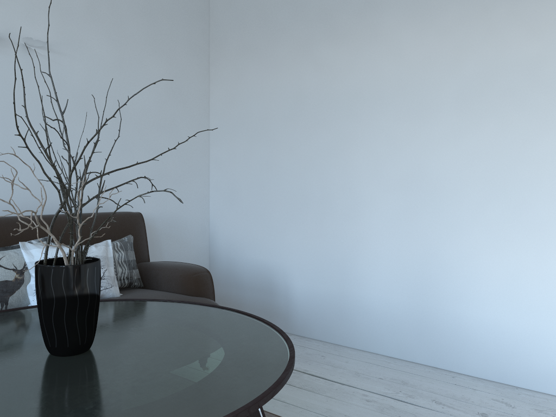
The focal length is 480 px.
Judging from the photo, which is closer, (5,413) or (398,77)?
(5,413)

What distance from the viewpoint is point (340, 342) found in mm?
3028

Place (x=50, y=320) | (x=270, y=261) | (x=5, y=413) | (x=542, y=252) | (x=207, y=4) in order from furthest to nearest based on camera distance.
(x=207, y=4) > (x=270, y=261) > (x=542, y=252) > (x=50, y=320) > (x=5, y=413)

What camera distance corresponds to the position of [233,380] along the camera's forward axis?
4.03 feet

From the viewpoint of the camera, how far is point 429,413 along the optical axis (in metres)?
2.13

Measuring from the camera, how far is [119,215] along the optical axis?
279 cm

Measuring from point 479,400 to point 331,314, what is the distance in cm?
103

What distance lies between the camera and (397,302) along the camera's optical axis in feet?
9.15

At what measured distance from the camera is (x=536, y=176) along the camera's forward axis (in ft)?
7.64

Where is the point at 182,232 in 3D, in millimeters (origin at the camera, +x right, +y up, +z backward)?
(-688, -110, -3457)

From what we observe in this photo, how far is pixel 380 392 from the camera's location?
2.33 meters

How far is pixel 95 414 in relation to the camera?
104 centimetres

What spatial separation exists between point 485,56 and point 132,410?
90.9 inches

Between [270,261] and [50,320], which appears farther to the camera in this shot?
[270,261]

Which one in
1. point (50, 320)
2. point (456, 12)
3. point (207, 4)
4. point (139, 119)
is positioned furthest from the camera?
point (207, 4)

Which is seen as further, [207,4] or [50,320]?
[207,4]

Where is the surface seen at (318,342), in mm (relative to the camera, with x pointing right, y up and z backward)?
(262, -800, -3080)

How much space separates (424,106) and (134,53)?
5.98 ft

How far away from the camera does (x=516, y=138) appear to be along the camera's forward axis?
2.37 m

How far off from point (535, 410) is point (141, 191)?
250 cm

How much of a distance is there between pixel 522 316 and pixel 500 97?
1.10 m

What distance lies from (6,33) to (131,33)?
778 millimetres

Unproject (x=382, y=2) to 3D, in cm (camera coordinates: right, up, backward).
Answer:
(60, 123, -276)
